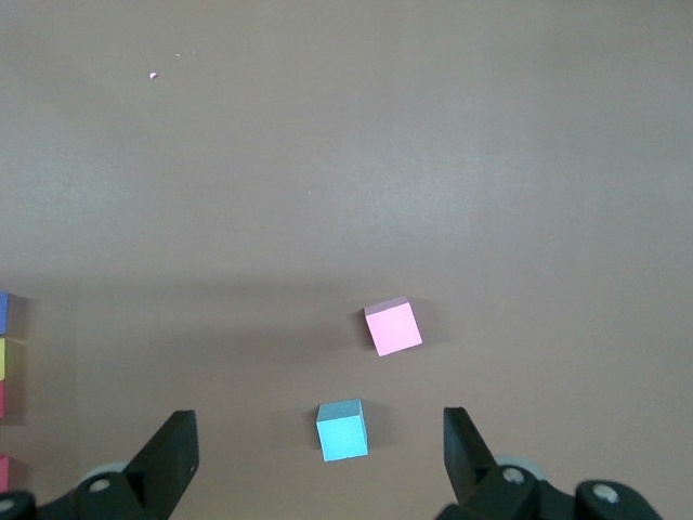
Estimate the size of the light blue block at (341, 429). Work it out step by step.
True size ≈ 7.6 cm
Edges: (337, 402), (346, 458)
Size in the image = √((346 - 337)² + (458 - 402)²) = 57 px
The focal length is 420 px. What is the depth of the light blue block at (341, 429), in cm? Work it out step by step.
Depth = focal length × true size / size in the image = 420 × 7.6 / 57 = 56.0 cm
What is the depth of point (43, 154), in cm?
60.5
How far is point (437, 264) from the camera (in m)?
0.608
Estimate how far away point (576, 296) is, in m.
0.608
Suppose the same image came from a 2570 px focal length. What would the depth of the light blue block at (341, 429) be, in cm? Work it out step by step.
Depth = focal length × true size / size in the image = 2570 × 7.6 / 57 = 342.7 cm
